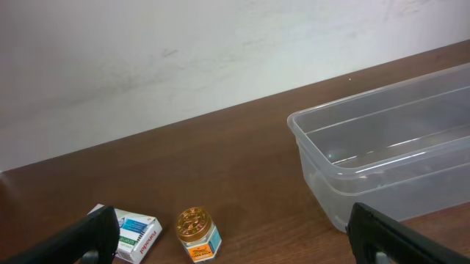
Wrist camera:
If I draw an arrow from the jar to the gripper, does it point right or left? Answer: Right.
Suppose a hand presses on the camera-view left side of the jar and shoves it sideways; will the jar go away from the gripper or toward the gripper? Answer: Toward the gripper.
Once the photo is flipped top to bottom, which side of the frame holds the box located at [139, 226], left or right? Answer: Left.
